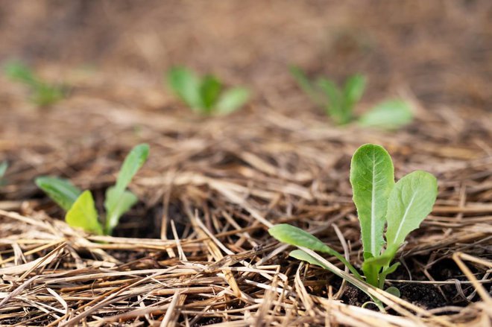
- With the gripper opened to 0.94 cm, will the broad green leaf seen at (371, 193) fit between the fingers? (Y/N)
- N
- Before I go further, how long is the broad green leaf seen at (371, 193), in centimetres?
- 6.2 cm
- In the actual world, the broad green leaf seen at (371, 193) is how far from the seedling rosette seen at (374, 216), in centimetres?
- 1.3 cm
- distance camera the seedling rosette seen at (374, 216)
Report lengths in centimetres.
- 37.6 cm
